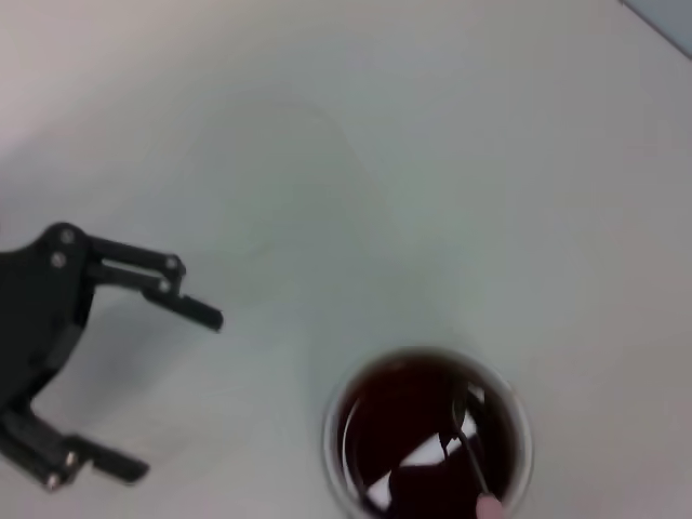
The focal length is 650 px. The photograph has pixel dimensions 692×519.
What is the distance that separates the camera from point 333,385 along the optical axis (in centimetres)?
34.3

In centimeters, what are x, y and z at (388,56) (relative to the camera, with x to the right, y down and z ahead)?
(2.2, -12.6, 40.7)

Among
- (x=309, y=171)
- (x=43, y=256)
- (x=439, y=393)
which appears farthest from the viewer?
(x=309, y=171)

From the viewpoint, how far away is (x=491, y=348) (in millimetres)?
344

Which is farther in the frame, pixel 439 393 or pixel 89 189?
pixel 89 189

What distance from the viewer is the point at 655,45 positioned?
0.397m

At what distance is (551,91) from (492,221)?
3.59 inches

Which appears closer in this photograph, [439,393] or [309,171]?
[439,393]

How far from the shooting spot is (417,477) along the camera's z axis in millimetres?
316

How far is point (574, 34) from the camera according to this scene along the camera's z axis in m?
0.403

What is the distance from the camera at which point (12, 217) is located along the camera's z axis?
38.7 cm

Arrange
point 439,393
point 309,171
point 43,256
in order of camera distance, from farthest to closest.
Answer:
point 309,171 → point 439,393 → point 43,256

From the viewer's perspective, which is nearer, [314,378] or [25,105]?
[314,378]

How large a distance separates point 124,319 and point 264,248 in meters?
0.085

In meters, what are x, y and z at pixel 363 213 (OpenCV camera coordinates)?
(0.006, -0.027, 0.374)

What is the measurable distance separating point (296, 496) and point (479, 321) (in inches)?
5.10

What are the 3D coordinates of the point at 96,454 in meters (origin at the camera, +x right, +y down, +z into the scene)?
(-0.099, 0.075, 0.256)

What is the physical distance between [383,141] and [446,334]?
121mm

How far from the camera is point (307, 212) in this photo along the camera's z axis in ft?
1.234

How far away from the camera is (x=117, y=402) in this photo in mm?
348

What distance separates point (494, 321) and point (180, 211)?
189mm

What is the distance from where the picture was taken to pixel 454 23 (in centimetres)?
41.2

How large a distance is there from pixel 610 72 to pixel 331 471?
0.279 metres
